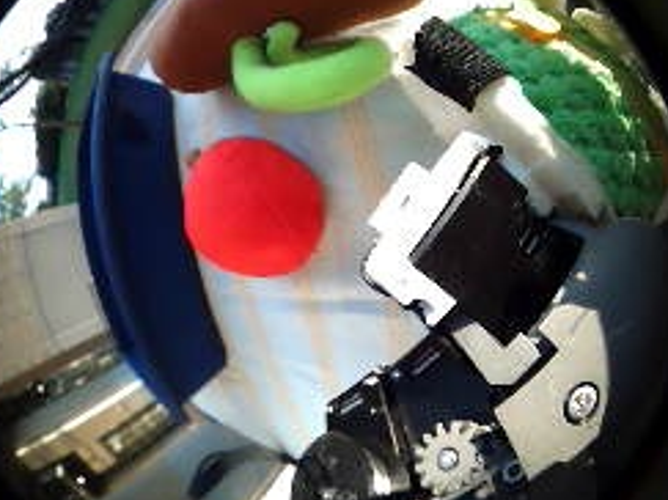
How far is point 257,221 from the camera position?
0.295 ft

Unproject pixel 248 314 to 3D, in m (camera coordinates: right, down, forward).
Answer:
(-0.083, 0.065, 0.190)

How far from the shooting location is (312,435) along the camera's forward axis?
21.1 cm

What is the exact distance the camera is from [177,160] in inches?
7.11

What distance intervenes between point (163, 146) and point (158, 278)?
0.138 metres

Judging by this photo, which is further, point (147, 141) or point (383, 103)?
point (147, 141)

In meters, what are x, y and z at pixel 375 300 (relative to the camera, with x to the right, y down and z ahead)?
(0.028, 0.034, 0.137)

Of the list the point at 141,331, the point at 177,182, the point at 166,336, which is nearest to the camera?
the point at 141,331

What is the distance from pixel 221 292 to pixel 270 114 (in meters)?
0.179

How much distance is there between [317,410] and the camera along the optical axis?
0.191 meters

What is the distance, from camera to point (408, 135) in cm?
10.6

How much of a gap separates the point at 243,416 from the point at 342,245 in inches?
13.96

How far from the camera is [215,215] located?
8.7cm

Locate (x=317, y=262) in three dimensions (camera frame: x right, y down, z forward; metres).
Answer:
(-0.011, 0.009, 0.147)

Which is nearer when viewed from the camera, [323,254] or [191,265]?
[323,254]

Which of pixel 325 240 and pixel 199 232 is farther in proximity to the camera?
pixel 325 240

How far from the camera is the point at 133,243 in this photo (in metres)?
0.129

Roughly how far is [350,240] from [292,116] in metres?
0.094

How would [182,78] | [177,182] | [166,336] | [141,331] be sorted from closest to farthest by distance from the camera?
[182,78], [141,331], [166,336], [177,182]

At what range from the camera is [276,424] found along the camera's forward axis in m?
0.237

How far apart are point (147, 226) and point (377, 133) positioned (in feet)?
0.669

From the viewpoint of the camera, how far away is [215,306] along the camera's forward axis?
8.33 inches

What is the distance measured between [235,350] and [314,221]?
0.208m
